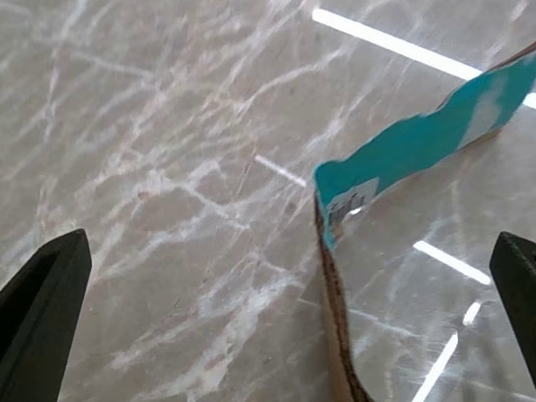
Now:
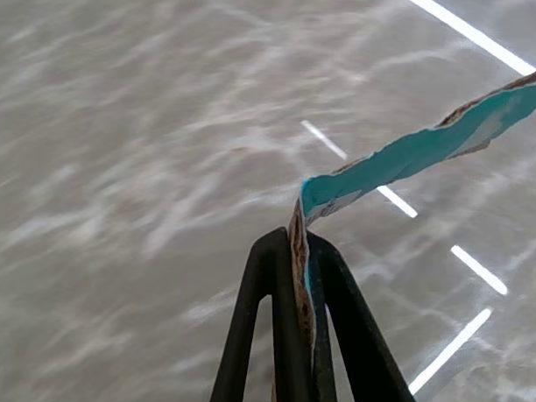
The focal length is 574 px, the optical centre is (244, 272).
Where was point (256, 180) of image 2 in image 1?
[159, 222]
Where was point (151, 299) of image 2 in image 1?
[76, 357]
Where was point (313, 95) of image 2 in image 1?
[203, 129]
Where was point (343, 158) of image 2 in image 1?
[240, 182]
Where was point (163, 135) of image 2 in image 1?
[67, 196]
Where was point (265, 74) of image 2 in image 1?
[156, 119]
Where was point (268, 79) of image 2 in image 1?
[159, 123]
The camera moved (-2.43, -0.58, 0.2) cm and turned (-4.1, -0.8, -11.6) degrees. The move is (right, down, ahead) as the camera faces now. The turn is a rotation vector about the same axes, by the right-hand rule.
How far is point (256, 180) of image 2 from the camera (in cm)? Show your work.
Same point in image 1: (159, 222)
Lens distortion: small
Without the rotation = (159, 222) rotated by (4.1, 0.8, 11.6) degrees = (182, 165)
Parallax in x = 182 - 256 = -74 px
Pixels from centre = 182 - 244 = -62 px
Depth = (focal length · move right - pixels from centre · move ahead) / parallax = (574 · (-2.43) - (-62) · 0.2) / (-74) = (-1394.82 - (-12.4)) / (-74) = -1382.42 / (-74) = 18.7 cm
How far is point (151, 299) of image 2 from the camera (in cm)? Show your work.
Same point in image 1: (76, 357)
Lens distortion: small
Without the rotation = (76, 357) rotated by (4.1, 0.8, 11.6) degrees = (76, 281)
Parallax in x = 76 - 151 = -75 px
Pixels from centre = 76 - 244 = -168 px
Depth = (focal length · move right - pixels from centre · move ahead) / parallax = (574 · (-2.43) - (-168) · 0.2) / (-75) = (-1394.82 - (-33.6)) / (-75) = -1361.22 / (-75) = 18.1 cm
